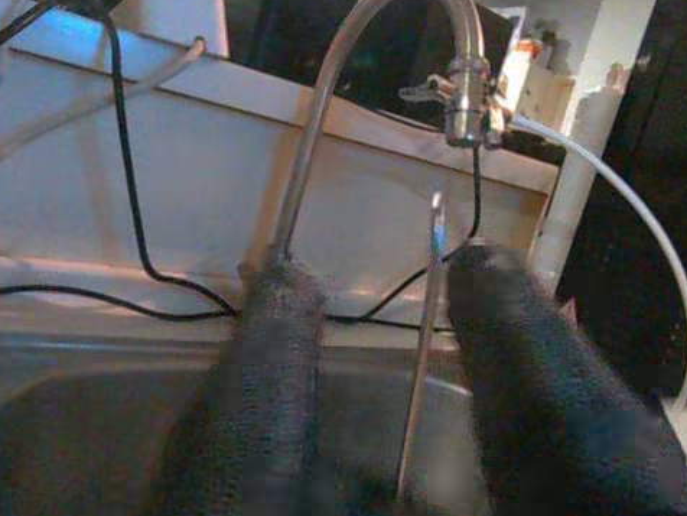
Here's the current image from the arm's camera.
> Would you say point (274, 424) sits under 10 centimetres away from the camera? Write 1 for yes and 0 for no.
1
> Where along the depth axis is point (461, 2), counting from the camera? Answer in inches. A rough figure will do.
14
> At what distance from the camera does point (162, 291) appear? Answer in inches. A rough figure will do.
20
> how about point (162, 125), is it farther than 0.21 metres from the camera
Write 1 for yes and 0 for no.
1
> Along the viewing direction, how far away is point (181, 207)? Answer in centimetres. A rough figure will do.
50
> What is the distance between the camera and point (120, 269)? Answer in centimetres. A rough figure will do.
50
